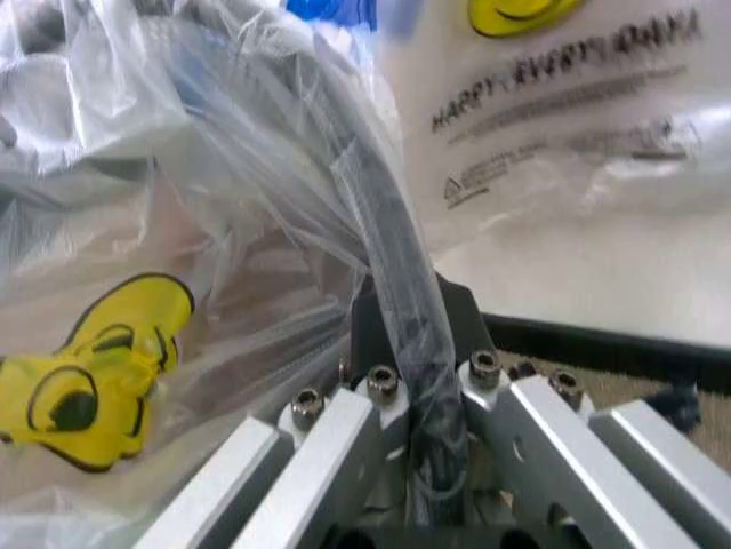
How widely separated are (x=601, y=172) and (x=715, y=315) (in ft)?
0.536

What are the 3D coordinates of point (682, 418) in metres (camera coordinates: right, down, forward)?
(0.344, 0.115, 0.394)

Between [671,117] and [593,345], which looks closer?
[671,117]

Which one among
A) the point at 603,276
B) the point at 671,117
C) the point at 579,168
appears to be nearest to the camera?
the point at 671,117

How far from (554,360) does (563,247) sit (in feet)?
0.447

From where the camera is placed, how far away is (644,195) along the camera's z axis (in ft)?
1.059

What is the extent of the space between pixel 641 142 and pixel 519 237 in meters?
0.150

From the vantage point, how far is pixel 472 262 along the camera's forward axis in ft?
1.668

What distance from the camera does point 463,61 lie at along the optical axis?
1.117 feet

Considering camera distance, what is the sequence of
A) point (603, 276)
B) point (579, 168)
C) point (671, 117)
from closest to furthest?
point (671, 117) → point (579, 168) → point (603, 276)

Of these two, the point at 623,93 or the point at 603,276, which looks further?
the point at 603,276

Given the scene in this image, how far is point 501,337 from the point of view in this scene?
533 mm

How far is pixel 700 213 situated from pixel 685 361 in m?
0.154

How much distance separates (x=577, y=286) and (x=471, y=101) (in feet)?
0.703

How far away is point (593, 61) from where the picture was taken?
1.016 feet

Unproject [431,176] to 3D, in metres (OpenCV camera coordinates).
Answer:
(0.071, -0.077, 0.384)

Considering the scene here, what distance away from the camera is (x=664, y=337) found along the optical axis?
15.87 inches

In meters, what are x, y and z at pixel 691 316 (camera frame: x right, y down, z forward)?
(0.337, 0.031, 0.376)

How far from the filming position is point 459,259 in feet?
1.697

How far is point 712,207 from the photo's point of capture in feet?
0.987

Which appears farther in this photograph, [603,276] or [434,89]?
[603,276]

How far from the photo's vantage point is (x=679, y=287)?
0.369 meters

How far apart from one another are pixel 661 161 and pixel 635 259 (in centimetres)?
10.2
